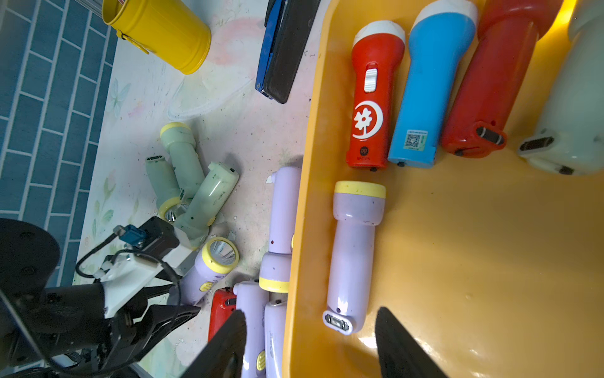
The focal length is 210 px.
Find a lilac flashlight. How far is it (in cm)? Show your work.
Position in the image: (359, 198)
Opposite edges: (332, 256), (372, 260)
Span in the image = √((372 − 332)² + (260 − 256)²) = 40 px
True span ≈ 3.5 cm
Distance = focal length × true span / span in the image = 210 × 3.5 / 40 = 18.4 cm
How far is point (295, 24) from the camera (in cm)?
26.1
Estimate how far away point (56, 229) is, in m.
0.552
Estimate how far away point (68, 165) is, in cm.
56.3
